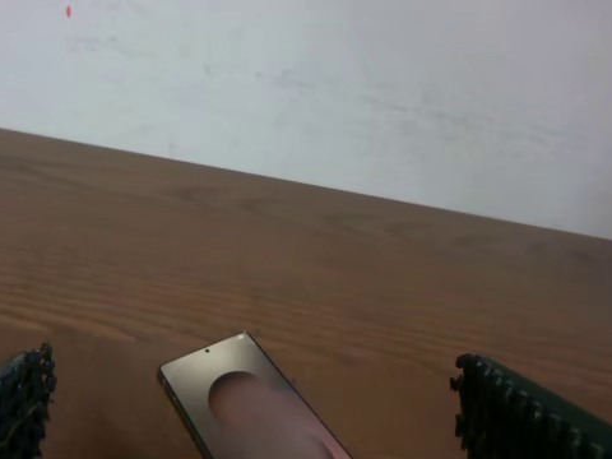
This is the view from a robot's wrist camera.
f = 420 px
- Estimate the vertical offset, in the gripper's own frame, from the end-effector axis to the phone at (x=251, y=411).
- down 6.0 inches
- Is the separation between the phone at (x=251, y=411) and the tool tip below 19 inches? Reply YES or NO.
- YES
